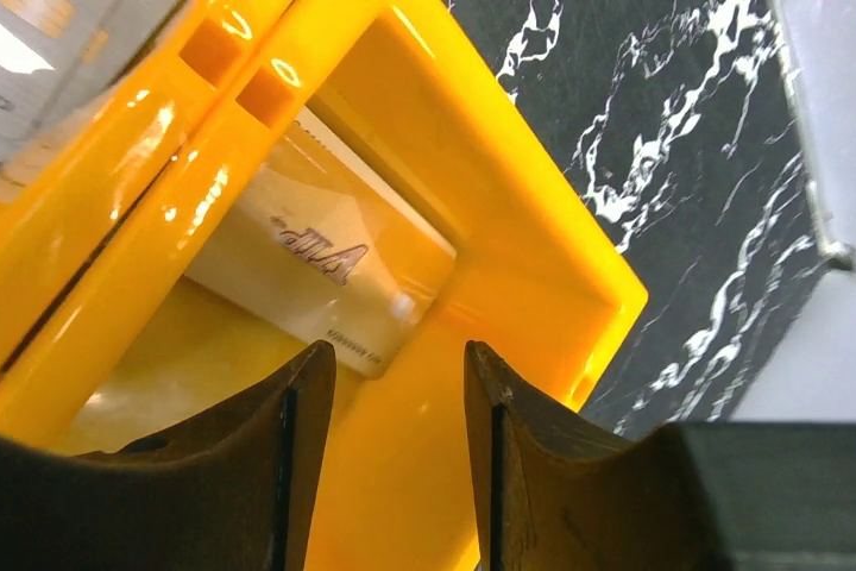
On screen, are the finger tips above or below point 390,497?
above
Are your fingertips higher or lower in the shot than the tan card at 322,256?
lower
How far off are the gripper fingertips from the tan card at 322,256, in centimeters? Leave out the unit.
4.0
